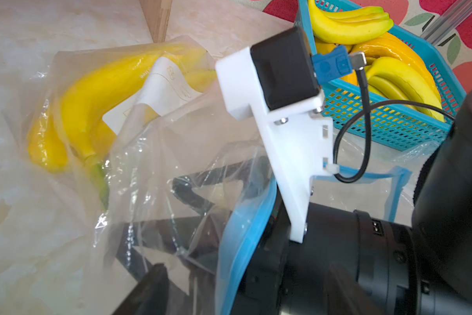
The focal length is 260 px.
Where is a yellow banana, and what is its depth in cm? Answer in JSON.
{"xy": [388, 67], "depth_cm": 44.9}
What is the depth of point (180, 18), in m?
0.45
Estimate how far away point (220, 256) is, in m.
0.11
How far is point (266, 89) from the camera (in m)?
0.12
